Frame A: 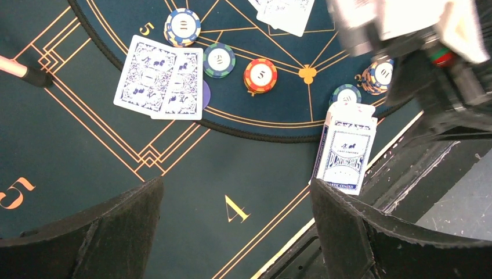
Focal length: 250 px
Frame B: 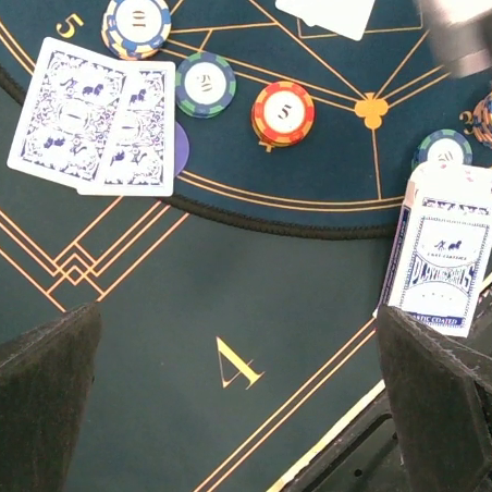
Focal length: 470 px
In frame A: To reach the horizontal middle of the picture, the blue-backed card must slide right.
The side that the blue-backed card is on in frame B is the left.
